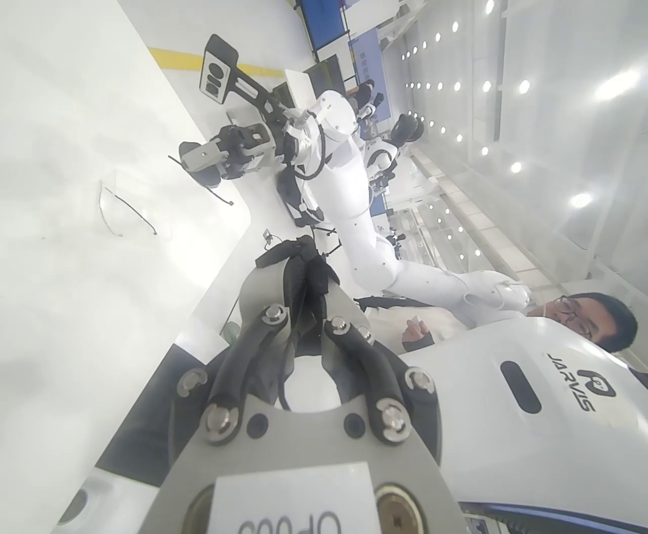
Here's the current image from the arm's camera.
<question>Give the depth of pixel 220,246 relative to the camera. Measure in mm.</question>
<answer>Around 570 mm</answer>
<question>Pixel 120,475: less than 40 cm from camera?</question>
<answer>No</answer>
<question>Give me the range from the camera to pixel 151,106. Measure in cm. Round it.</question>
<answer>Around 47 cm</answer>
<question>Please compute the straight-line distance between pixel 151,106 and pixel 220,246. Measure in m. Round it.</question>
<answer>Around 0.32 m</answer>
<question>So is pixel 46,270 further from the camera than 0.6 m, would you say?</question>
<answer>No</answer>
